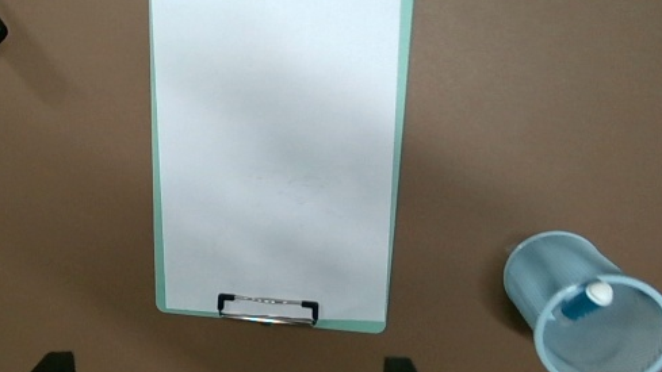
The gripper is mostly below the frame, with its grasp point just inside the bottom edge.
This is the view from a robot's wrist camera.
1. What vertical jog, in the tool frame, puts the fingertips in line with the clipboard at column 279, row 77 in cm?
Up 11.2 centimetres.
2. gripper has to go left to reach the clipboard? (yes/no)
No.
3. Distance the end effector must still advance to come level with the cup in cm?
24.0 centimetres.
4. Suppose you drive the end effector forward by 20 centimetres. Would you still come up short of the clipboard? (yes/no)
Yes.
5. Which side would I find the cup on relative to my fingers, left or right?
Right.
